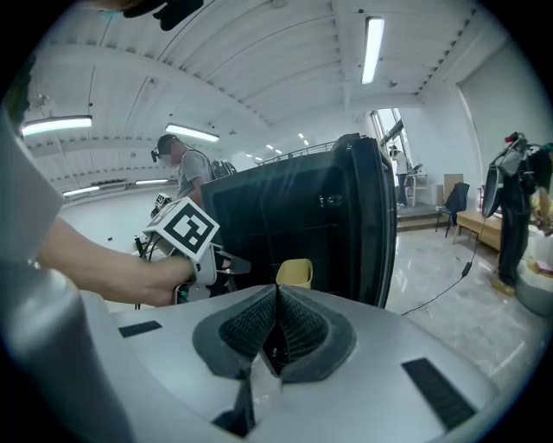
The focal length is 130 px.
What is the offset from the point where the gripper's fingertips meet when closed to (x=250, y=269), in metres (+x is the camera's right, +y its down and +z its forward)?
(-0.049, 0.049, 0.155)

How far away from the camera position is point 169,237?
0.127 meters

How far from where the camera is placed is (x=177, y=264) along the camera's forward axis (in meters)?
0.144

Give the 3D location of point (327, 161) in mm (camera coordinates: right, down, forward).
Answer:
(104, -120, 241)

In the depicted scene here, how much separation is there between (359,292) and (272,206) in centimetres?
29.8

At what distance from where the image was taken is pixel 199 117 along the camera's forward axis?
6.427 ft

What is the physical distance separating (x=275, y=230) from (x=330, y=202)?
17.0cm

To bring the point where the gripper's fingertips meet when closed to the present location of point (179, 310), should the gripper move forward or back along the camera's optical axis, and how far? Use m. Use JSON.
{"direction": "back", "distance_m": 0.050}

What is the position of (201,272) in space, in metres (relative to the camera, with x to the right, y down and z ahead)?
(-0.100, 0.068, 0.154)

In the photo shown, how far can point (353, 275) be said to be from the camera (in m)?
0.271

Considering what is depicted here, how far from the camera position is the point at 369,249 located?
213mm

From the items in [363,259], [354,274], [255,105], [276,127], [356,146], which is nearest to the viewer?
[356,146]

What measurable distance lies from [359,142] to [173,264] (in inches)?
13.24

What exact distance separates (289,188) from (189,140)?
3.820 metres

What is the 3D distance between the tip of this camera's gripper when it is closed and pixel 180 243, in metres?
0.116

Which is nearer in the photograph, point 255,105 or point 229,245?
point 229,245

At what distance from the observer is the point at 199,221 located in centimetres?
16.4

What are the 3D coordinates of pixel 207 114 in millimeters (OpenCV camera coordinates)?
(-1354, -2091, 1972)

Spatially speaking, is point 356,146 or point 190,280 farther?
point 356,146

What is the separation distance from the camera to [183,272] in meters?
0.145

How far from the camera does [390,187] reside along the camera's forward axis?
0.382 meters

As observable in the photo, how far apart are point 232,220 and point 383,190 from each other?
1.172ft

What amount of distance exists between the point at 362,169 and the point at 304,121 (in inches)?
138.09

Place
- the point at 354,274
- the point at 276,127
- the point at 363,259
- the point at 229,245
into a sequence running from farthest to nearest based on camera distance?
the point at 276,127, the point at 229,245, the point at 354,274, the point at 363,259

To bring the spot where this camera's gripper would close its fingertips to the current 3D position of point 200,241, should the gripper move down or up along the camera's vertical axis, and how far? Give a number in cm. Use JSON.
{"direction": "up", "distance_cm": 2.6}

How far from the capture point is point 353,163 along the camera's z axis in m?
0.201

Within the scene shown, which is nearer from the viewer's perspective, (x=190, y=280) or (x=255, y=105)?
(x=190, y=280)
